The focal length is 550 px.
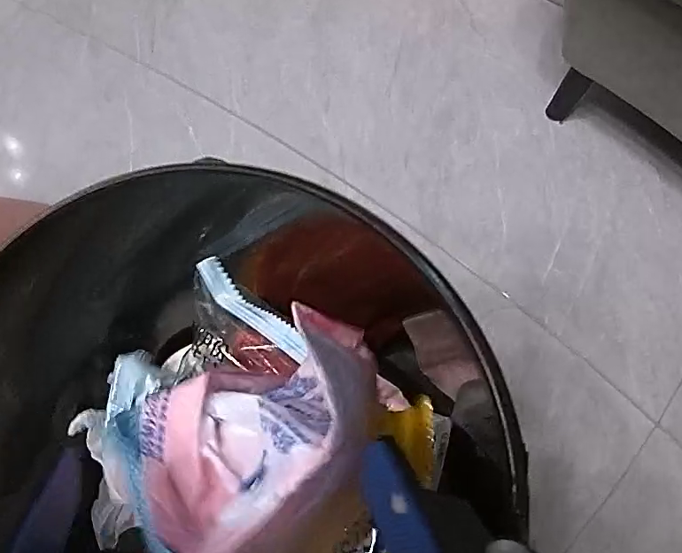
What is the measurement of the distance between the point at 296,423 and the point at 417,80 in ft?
2.139

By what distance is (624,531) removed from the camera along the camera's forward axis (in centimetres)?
46.6

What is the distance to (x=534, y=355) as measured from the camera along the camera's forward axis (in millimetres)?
545

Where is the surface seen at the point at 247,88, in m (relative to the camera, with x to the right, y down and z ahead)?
(-0.124, -0.268, 0.738)

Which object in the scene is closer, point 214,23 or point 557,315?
point 557,315

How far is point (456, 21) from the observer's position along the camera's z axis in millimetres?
722

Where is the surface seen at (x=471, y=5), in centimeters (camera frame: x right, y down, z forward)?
(21.1, -40.0, 73.0)

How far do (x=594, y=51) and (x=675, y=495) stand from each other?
1.507ft

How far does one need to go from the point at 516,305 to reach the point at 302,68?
433 millimetres

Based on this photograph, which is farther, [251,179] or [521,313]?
[521,313]

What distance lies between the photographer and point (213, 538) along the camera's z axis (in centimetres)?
11.4

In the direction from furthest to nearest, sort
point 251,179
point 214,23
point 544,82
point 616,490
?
point 214,23, point 544,82, point 616,490, point 251,179

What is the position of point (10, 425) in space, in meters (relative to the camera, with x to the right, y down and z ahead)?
(-0.149, 0.068, 0.209)

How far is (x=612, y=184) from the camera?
1.957 feet

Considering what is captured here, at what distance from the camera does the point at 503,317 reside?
1.854ft

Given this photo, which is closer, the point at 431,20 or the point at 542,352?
the point at 542,352

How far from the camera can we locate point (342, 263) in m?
0.190

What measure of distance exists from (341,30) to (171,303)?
63.3 centimetres

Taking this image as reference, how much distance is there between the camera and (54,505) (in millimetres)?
83

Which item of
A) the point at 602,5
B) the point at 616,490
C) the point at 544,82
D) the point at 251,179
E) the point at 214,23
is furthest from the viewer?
the point at 214,23

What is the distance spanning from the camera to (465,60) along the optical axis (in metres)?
0.694

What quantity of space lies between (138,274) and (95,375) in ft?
0.234

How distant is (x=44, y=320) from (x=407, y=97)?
0.581m
